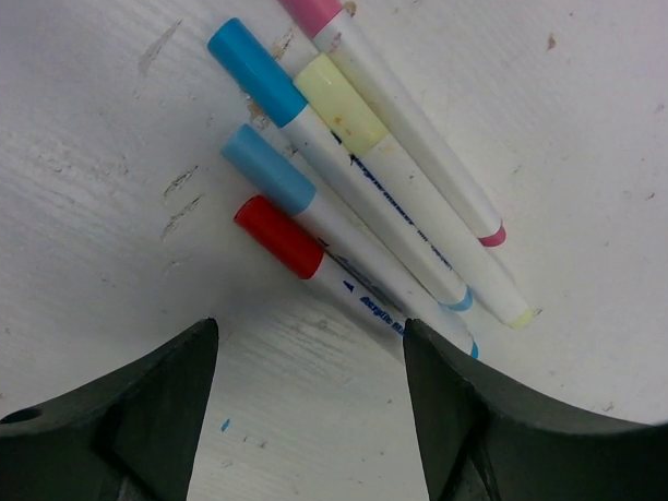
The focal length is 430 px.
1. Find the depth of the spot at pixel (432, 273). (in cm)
15.0
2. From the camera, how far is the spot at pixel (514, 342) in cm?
17.9
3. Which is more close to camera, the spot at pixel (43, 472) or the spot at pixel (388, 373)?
spot at pixel (43, 472)
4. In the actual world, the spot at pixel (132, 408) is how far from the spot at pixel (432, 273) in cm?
10.3
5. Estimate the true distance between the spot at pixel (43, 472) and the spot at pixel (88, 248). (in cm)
9.4
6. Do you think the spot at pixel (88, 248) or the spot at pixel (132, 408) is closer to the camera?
spot at pixel (132, 408)
